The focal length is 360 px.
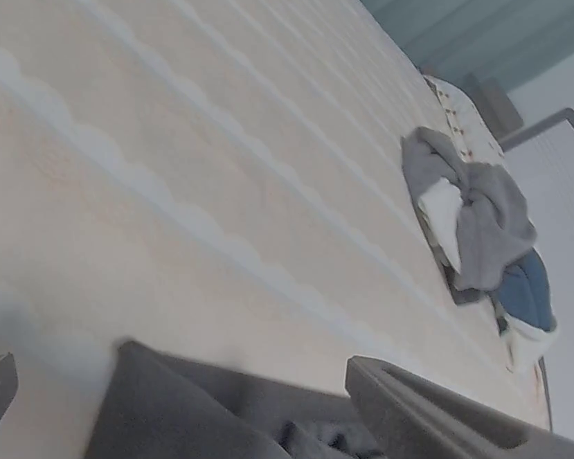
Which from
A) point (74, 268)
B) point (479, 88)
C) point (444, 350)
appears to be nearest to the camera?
point (74, 268)

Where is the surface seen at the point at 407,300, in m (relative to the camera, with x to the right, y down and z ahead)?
(0.108, 0.062, 0.326)

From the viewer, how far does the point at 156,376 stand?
111 mm

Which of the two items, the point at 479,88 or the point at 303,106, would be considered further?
the point at 479,88

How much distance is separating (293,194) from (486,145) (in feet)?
3.322

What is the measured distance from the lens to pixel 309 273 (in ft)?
0.716

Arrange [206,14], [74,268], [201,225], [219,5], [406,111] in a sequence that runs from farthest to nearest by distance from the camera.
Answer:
1. [406,111]
2. [219,5]
3. [206,14]
4. [201,225]
5. [74,268]

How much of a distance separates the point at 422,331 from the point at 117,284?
29.3cm

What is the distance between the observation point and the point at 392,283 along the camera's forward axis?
0.311 metres

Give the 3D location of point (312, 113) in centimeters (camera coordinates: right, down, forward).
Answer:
(2.5, -9.9, 31.1)

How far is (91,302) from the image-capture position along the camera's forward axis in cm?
10.9

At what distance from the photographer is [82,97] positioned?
130 millimetres

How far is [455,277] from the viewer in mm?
427

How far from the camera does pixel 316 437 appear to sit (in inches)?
6.33

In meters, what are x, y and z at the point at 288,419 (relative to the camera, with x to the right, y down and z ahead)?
(0.004, 0.084, 0.154)

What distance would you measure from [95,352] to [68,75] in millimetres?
117

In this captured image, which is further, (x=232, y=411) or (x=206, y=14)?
(x=206, y=14)

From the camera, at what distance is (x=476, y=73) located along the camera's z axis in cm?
157.9

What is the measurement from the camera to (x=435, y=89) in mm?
1250

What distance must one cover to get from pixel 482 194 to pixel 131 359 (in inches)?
18.58

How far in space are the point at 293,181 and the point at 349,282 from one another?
0.256 ft

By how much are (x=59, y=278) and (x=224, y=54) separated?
0.653ft

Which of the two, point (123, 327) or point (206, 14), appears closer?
point (123, 327)
